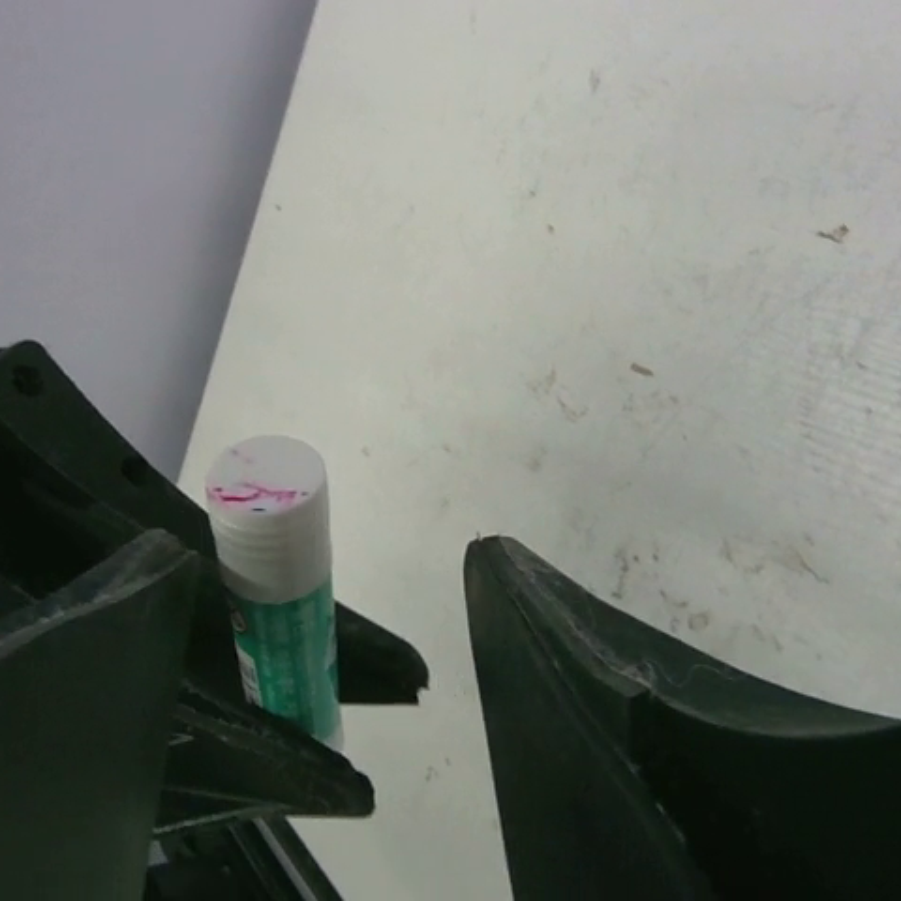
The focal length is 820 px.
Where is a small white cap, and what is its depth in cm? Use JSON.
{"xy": [269, 470], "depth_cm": 13.5}
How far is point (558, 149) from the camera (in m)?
0.42
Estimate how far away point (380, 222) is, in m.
0.54
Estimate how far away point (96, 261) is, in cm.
64.7
